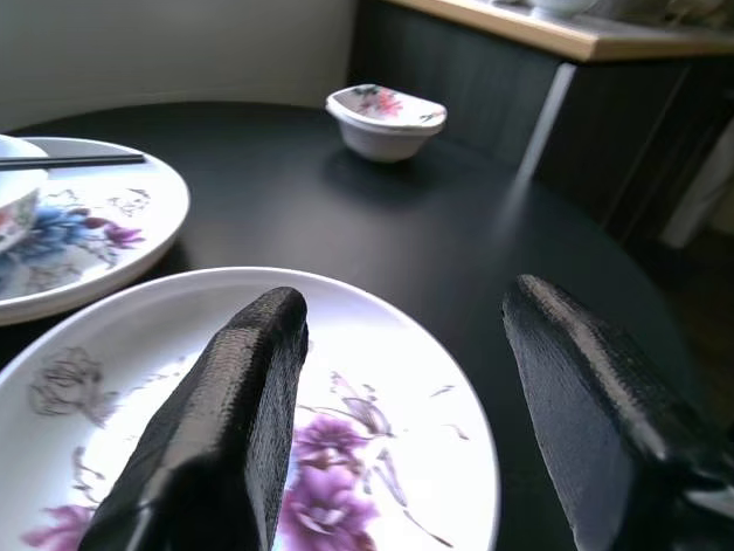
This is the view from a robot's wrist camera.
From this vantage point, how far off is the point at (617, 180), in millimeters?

920 millimeters

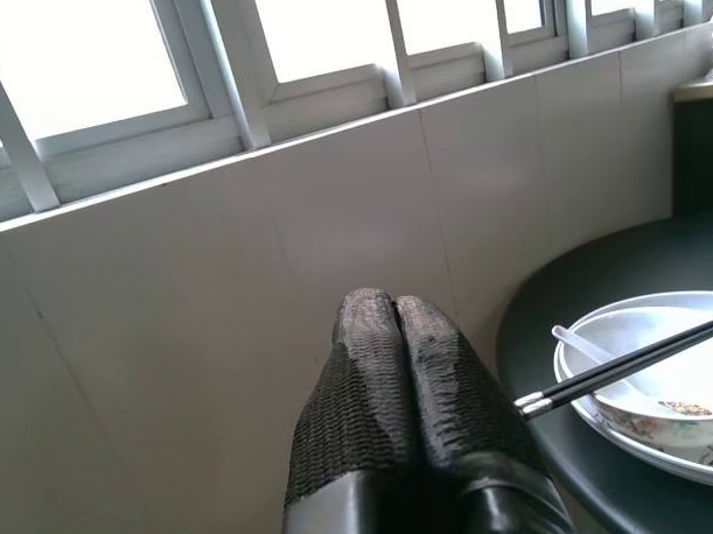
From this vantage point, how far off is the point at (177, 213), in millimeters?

369 millimeters

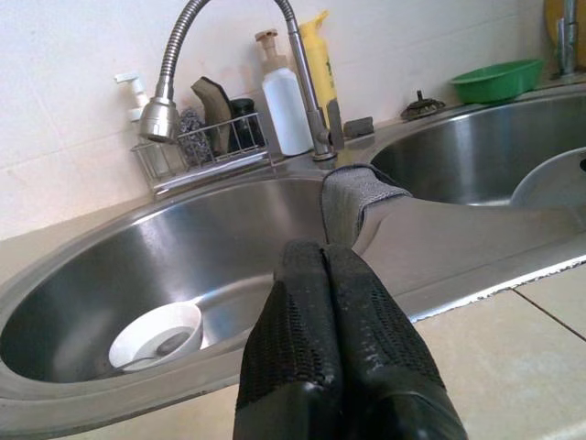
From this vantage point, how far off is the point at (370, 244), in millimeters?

285 millimeters

